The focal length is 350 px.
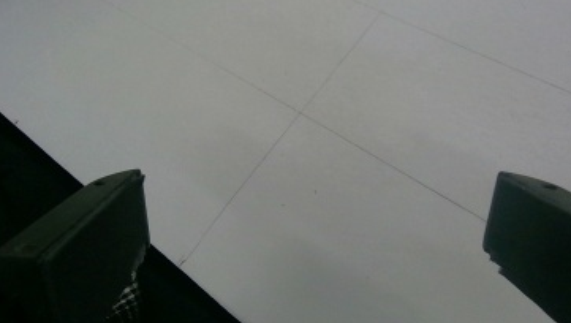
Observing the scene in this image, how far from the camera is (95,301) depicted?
0.216ft

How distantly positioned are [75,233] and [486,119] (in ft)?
0.666

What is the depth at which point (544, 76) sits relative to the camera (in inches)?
7.85

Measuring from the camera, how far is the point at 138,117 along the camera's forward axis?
21.7 cm

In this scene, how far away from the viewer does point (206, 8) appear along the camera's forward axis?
247 millimetres

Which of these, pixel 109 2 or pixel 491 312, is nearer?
pixel 491 312

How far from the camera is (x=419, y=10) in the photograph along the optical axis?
227 millimetres

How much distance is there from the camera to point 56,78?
236mm

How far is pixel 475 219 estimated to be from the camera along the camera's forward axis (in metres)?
0.172

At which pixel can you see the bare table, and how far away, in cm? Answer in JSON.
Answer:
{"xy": [391, 70], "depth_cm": 21.1}

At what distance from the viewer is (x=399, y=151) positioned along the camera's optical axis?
0.624ft

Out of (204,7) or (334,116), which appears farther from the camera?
(204,7)

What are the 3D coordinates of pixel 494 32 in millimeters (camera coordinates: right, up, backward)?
(130, 80, -215)

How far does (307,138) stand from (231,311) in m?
0.100

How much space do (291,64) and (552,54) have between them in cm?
15.5

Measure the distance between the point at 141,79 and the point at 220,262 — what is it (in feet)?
0.437

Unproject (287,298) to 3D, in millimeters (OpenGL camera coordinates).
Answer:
(1, -67, -167)

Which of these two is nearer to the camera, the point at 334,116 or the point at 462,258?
the point at 462,258
